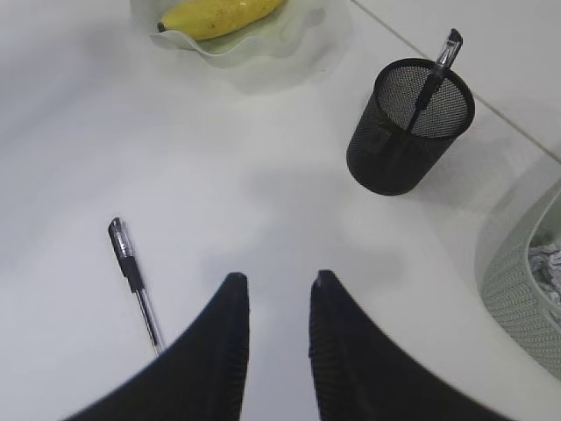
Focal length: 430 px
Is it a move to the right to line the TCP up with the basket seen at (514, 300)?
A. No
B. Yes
B.
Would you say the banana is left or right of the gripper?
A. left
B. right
A.
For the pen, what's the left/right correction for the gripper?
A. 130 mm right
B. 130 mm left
B.
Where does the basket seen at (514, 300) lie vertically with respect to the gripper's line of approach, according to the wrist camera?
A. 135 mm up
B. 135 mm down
B.
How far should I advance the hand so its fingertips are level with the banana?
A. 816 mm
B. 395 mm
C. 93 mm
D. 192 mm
B.
